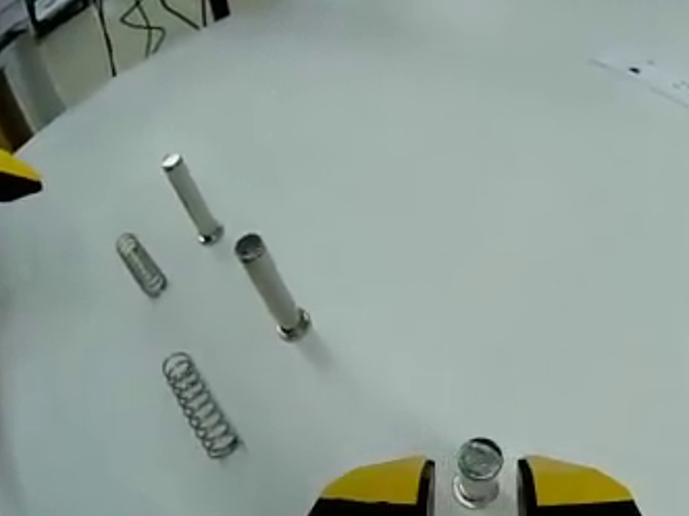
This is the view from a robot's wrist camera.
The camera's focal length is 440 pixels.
<question>Looking at this photo, what's the depth of the spot at column 177, row 448?</question>
<answer>approx. 7.0 inches</answer>
<question>What's farther from the viewpoint: the spot at column 594, row 244 or the spot at column 192, row 263?</question>
<answer>the spot at column 192, row 263</answer>
<question>camera to the spot at column 161, row 371 distance pls</question>
<answer>approx. 8.1 inches</answer>
<question>Next: the spot at column 538, row 144 or the spot at column 113, row 398, which is closer to the camera?</question>
<answer>the spot at column 113, row 398</answer>
<question>Where along the depth axis is the spot at column 662, row 65, counting from the camera?</question>
<answer>approx. 12.2 inches</answer>
